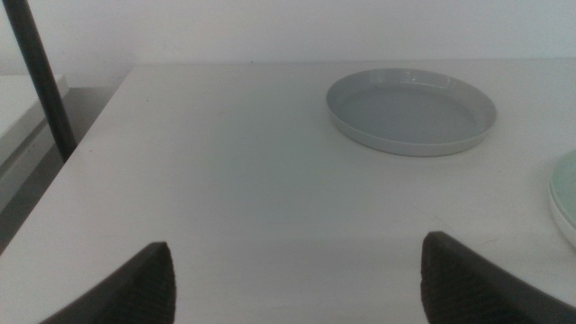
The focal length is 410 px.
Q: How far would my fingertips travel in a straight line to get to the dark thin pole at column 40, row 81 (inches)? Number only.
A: 15.3
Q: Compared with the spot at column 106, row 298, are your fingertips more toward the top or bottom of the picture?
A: Top.
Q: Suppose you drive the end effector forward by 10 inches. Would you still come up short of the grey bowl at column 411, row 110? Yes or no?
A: Yes.
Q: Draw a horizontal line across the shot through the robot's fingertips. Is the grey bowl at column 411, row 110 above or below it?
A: Above.
